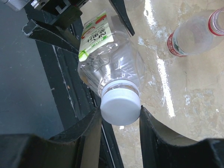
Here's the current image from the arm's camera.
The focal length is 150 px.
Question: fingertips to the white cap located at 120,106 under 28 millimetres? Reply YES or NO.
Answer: YES

